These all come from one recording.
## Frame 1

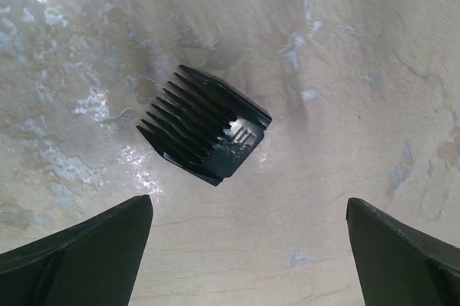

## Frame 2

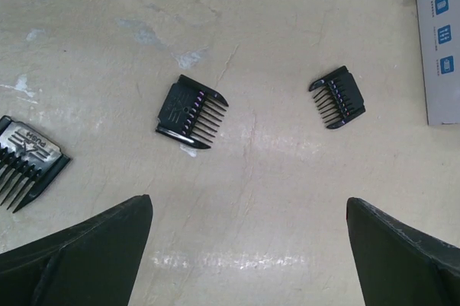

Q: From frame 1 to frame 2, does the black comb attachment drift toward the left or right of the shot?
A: right
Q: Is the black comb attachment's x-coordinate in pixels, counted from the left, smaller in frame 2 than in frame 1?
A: no
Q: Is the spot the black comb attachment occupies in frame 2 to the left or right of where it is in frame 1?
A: right
